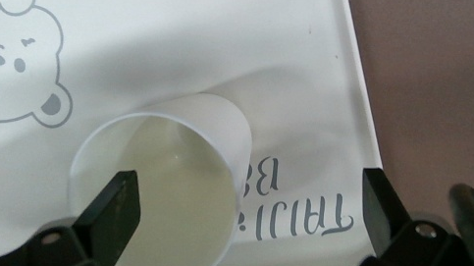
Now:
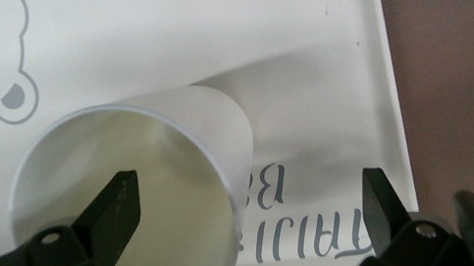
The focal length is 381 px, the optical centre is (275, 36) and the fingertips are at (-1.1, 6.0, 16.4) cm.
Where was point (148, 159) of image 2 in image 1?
[165, 157]
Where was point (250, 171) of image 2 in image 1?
[250, 163]
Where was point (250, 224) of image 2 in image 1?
[250, 208]
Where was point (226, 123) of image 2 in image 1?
[229, 124]
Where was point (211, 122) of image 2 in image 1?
[217, 123]
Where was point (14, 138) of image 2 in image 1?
[53, 140]
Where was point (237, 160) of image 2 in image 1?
[238, 154]
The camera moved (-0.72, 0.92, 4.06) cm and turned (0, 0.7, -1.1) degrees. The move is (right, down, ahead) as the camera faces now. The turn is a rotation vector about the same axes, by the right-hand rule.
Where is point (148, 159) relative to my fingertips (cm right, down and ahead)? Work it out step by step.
In image 1: (165, 157)
Lens distortion: small
With the camera's turn undone = (165, 157) rotated by (0, -0.7, 1.1) degrees = (158, 155)
Parallax in x = 158 − 148 = 10 px
Pixels from centre = 158 − 275 = -117 px
Depth = (focal length × move right − pixels from centre × move ahead) ÷ parallax = (381 × (-0.72) − (-117) × 4.06) ÷ 10 = (-274.32 − (-475.02)) ÷ 10 = 200.7 ÷ 10 = 20.1 cm
Right of the camera = (x − centre x) × depth ÷ focal length = (148 − 275) × 20.1 ÷ 381 = -6.7 cm
Down from the camera = (y − centre y) × depth ÷ focal length = (159 − 36) × 20.1 ÷ 381 = 6.5 cm
Offset = (right, down, depth) − fingertips = (-6.7, 6.5, 20.1) − (-1.1, 6.0, 16.4) = (-5.6, 0.5, 3.7) cm
Is that point where the fingertips would close? no
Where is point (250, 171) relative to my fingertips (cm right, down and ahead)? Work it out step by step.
In image 1: (250, 163)
Lens distortion: small
With the camera's turn undone = (250, 163) rotated by (0, -0.7, 1.1) degrees = (243, 163)
Parallax in y = 163 − 171 = -8 px, too small to triangulate
Depth by eye ≈ 17.7 cm
Right of the camera = (x − centre x) × depth ÷ focal length = (250 − 275) × 17.7 ÷ 381 = -1.2 cm
Down from the camera = (y − centre y) × depth ÷ focal length = (171 − 36) × 17.7 ÷ 381 = 6.3 cm
Offset = (right, down, depth) − fingertips = (-1.2, 6.3, 17.7) − (-1.1, 6.0, 16.4) = (-0.1, 0.3, 1.3) cm
Is that point where the fingertips would close? maybe
